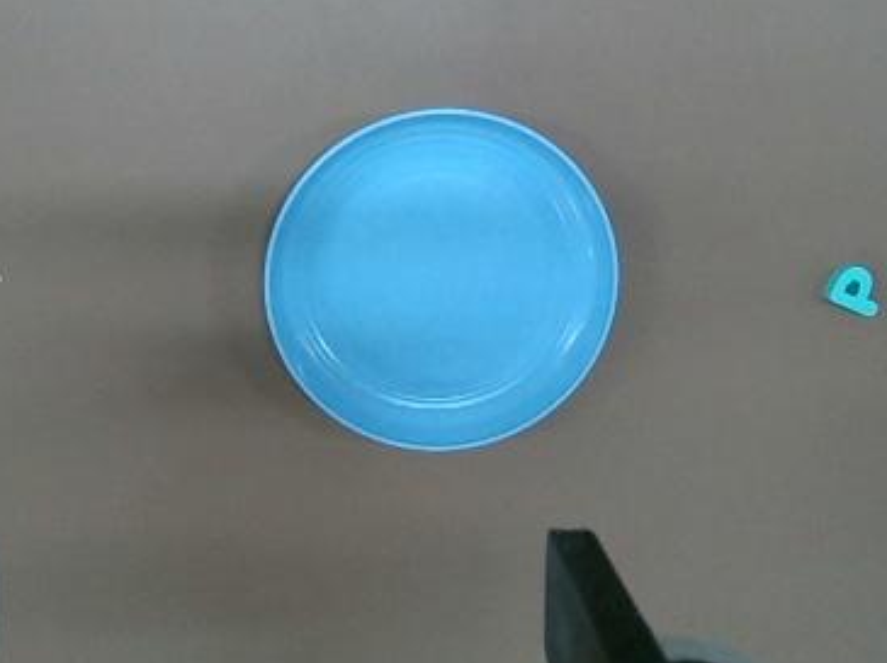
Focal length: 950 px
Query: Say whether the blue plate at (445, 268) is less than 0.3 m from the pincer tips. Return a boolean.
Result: False
